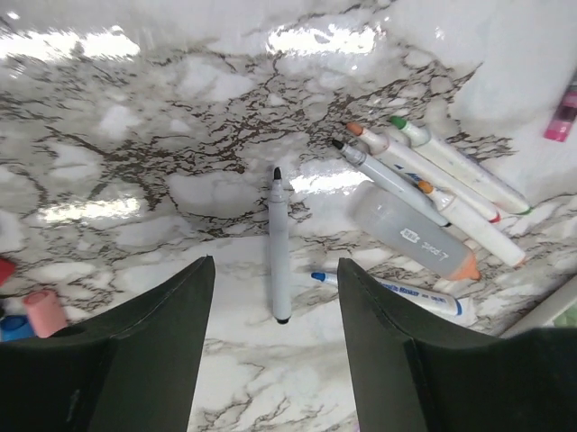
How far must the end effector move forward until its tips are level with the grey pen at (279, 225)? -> It's 2.9 centimetres.
